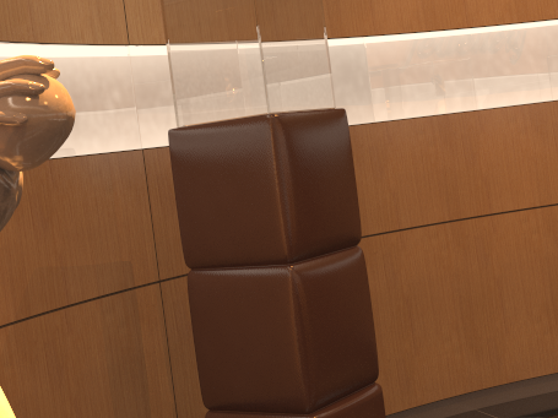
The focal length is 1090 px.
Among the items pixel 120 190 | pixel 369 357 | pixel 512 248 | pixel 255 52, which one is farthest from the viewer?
pixel 512 248

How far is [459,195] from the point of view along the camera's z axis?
5237 millimetres

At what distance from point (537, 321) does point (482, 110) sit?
42.5 inches

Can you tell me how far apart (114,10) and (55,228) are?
0.90m

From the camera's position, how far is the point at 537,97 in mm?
5367

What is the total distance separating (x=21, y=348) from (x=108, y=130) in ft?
3.00

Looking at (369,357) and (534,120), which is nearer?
(369,357)

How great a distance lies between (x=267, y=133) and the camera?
3470mm

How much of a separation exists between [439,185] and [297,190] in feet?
5.99

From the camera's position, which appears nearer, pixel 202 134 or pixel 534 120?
pixel 202 134

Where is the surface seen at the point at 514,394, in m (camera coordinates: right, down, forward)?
(1.17, 0.92, 5.41)

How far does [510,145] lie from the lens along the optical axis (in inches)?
210

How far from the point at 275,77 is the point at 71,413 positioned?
135cm

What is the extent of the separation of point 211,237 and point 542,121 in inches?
93.4

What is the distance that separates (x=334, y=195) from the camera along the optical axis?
12.1 ft

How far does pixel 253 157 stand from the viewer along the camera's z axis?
3.51m

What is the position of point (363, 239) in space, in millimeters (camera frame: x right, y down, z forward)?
(389, 140, 4991)

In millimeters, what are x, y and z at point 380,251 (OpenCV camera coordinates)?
(472, 198, 5040)

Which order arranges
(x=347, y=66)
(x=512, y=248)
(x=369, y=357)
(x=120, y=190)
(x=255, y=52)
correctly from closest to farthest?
1. (x=255, y=52)
2. (x=369, y=357)
3. (x=120, y=190)
4. (x=347, y=66)
5. (x=512, y=248)

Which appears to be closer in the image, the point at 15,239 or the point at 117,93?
the point at 15,239

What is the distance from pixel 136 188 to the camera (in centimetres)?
416

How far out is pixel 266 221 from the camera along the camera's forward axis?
351cm

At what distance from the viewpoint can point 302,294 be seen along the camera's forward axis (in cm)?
351
